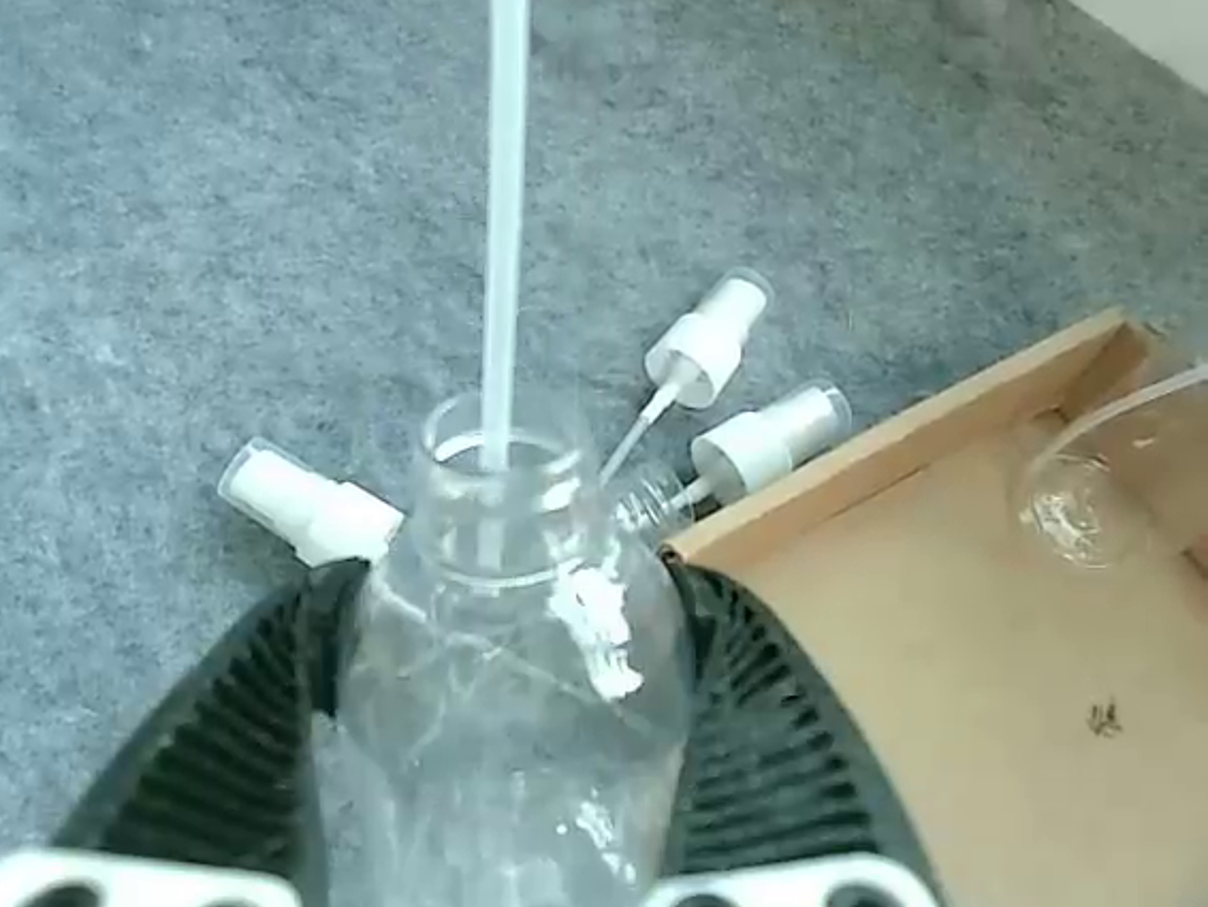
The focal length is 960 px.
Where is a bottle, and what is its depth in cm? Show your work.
Pixel: (517, 669)
Edges: (346, 654), (690, 654)
Apparent size = 690 - 346 = 344 px
Actual size ≈ 4.0 cm
Distance from the camera = focal length * actual size / apparent size = 960 * 4.0 / 344 = 11.2 cm
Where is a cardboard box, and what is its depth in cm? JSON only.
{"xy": [1025, 690], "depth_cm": 24.3}
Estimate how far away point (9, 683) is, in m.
0.22
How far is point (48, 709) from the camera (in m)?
0.22
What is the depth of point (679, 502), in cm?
25.9
